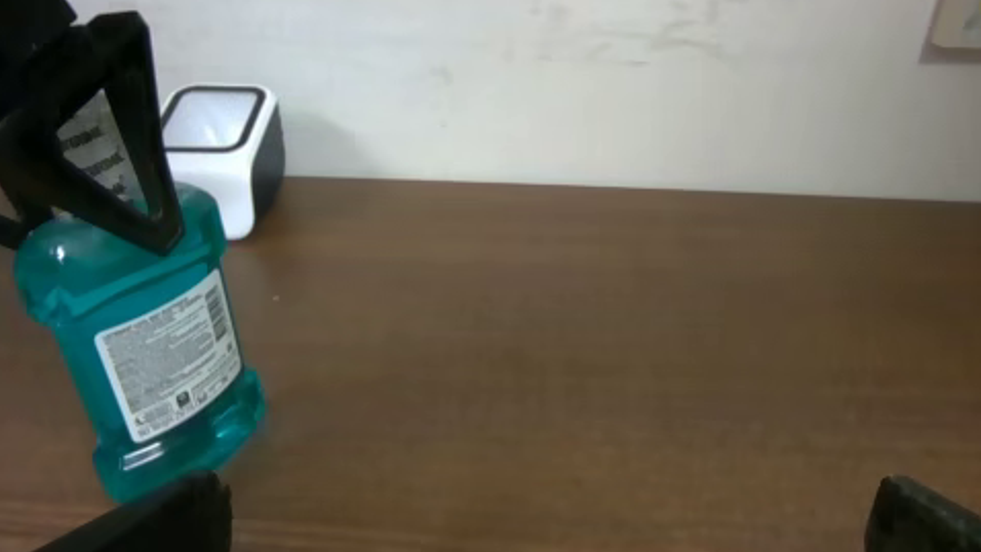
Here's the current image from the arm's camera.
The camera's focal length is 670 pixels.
How far is the mouthwash bottle beyond where the jaws currently end, along the gripper axis? Answer in a sentence.
Moving straight along its axis, the tool tip reaches the level of the mouthwash bottle after 15.2 centimetres.
What's the left-right separation from the fingertips to the mouthwash bottle? Answer in a sentence.
With respect to the gripper tips, the lateral displacement of the mouthwash bottle is 16.0 centimetres to the left.
